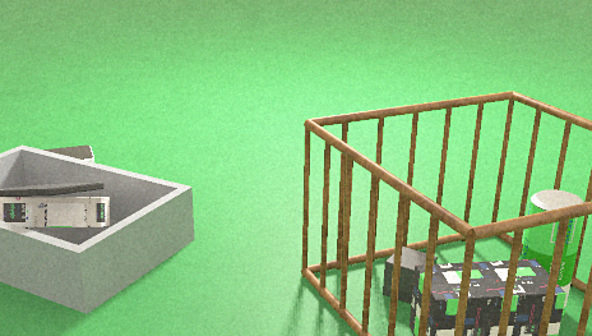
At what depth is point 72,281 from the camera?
76.9 centimetres

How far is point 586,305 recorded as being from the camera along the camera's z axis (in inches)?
25.18

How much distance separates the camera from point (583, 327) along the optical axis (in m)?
0.65

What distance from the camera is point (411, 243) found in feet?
3.00

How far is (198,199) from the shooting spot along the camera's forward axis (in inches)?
41.51

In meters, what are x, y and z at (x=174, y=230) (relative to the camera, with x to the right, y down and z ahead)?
(-0.151, 0.078, 0.893)

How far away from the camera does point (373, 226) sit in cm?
68.8

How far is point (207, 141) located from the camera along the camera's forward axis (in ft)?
4.22

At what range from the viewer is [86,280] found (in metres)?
0.76

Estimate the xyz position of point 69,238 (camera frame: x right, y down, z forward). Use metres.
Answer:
(-0.294, 0.091, 0.931)

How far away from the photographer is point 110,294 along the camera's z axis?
2.640ft

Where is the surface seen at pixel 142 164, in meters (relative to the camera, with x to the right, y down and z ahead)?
(-0.251, -0.006, 1.181)

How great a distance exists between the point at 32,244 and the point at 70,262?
2.19 inches
